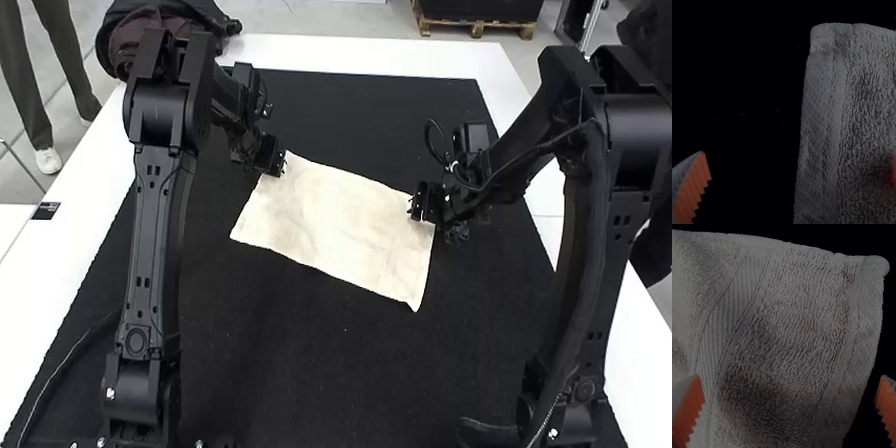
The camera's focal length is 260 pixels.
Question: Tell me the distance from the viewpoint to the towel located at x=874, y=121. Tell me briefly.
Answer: Maybe 115 millimetres.

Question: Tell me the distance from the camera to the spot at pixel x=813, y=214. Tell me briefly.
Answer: 110 millimetres.

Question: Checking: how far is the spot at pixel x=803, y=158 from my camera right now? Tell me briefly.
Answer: The camera is 114 millimetres from the spot at pixel x=803, y=158.

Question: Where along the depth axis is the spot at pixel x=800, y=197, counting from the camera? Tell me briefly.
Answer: Depth: 112 millimetres.

